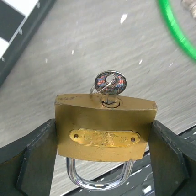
depth at the brass padlock located at <104, 132> ... 5.2 inches
distance from the brass padlock located at <104, 132> to the silver key located at <110, 84> ... 1.3 inches
excess range of pixel <42, 98> relative to the silver key located at <110, 84> ... 5.0 inches
